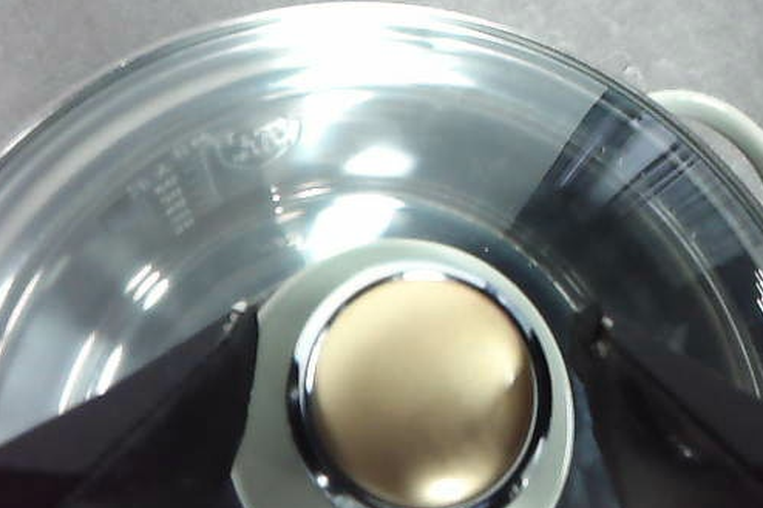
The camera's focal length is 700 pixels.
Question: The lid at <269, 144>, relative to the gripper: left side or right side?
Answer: Horizontally, the lid at <269, 144> is offset from the gripper to the left.

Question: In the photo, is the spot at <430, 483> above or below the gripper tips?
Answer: The spot at <430, 483> appears below the gripper tips in the photo.

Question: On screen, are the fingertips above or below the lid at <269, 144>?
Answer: The fingertips appear below the lid at <269, 144> in the picture.

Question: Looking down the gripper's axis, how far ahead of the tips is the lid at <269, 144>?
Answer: Counting only the direction the gripper points, the lid at <269, 144> is ahead of the jaw tips by 0.105 meters.

